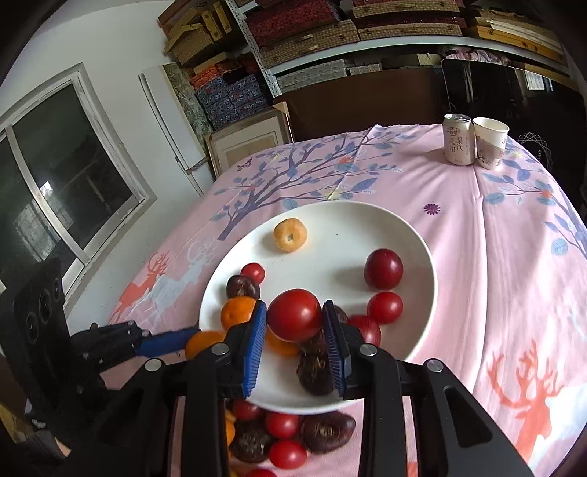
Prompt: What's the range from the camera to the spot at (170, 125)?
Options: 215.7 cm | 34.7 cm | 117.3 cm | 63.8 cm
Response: 117.3 cm

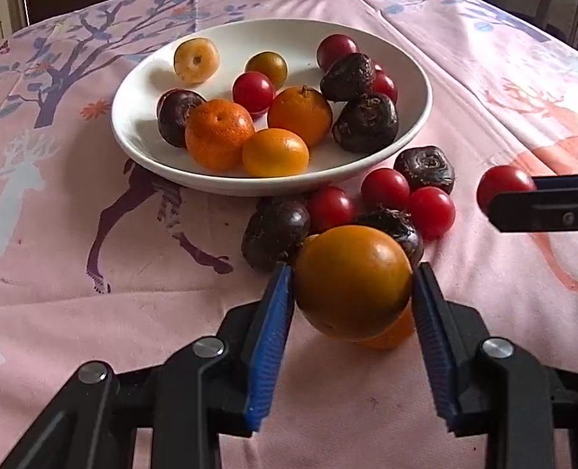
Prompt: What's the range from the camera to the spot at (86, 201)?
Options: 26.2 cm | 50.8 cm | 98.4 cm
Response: 26.2 cm

